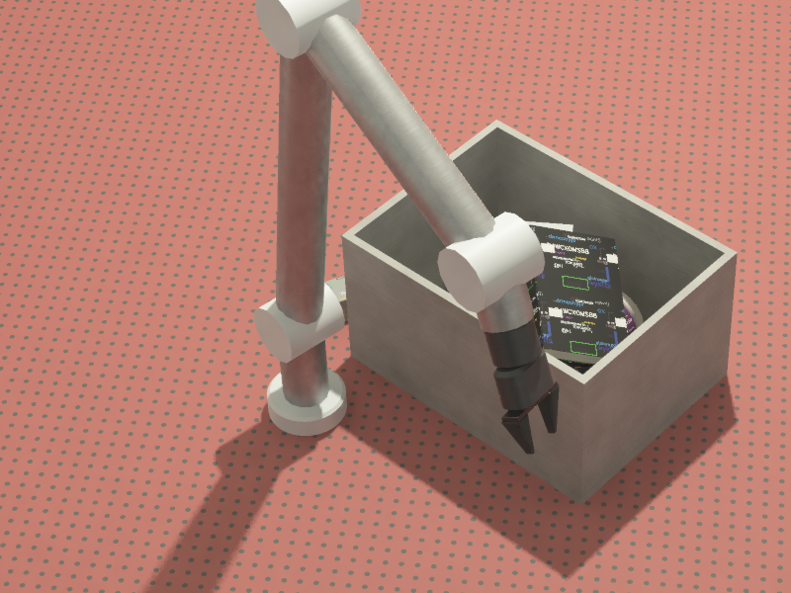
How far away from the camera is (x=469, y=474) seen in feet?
9.806

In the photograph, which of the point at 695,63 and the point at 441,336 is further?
the point at 695,63

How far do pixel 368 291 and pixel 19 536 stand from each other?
1.770 ft

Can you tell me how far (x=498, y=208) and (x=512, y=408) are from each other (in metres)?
0.720

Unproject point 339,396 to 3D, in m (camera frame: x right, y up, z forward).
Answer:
(-0.072, -0.130, 3.047)

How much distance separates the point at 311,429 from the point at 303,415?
2.3 centimetres

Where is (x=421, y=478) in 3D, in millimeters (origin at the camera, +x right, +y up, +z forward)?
(33, -232, 2987)

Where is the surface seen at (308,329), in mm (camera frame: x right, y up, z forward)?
(-108, -41, 2930)

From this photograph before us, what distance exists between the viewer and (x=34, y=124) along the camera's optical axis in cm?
352.2

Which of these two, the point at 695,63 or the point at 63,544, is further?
the point at 695,63

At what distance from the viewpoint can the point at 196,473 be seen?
300.9 centimetres

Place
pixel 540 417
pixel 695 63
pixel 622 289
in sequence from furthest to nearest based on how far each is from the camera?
pixel 695 63 → pixel 622 289 → pixel 540 417

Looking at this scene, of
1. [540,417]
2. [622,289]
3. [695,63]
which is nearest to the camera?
[540,417]

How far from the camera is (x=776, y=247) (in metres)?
3.266

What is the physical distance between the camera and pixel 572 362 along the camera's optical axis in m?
2.943

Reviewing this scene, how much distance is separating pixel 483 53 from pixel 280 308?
0.828m

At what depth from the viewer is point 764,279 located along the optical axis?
322.2 centimetres

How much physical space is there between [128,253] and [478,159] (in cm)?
53.1

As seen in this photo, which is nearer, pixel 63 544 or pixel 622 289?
pixel 63 544

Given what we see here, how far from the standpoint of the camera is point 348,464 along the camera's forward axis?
3.010 metres

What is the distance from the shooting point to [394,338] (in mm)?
3044

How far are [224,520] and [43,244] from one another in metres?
0.593

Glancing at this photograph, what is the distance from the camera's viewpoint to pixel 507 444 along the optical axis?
2.990m
